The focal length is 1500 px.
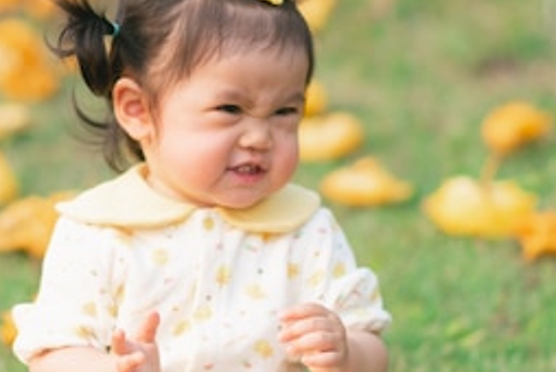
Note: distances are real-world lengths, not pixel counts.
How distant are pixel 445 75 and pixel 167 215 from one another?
2348 mm

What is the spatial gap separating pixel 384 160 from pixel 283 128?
70.6 inches

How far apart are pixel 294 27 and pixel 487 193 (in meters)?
1.44

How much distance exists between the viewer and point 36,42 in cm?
487

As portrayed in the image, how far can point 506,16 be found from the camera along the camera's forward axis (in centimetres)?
490

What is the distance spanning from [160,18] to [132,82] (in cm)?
13

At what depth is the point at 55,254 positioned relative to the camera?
2504 mm

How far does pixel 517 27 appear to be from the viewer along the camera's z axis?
483 centimetres

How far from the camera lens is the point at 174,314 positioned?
2.50 m

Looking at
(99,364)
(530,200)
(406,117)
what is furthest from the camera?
(406,117)

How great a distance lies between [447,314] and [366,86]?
1451 millimetres

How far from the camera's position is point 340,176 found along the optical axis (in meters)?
4.00

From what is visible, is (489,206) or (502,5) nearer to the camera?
(489,206)

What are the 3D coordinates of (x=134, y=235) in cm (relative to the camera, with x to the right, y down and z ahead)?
(-24, 8, 251)

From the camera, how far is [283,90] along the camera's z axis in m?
2.42

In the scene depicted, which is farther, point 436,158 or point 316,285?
point 436,158

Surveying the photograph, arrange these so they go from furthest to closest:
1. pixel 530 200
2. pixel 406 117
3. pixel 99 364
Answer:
pixel 406 117 > pixel 530 200 > pixel 99 364

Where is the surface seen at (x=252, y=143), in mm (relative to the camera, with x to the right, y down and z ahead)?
(-41, -69, 2424)

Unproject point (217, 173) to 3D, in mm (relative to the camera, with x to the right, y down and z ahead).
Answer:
(-98, -20, 2452)

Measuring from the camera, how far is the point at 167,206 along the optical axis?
251 centimetres

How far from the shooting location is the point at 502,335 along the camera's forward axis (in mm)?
3265

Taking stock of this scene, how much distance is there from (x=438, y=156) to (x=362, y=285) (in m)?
1.74

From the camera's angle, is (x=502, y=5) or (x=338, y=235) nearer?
(x=338, y=235)
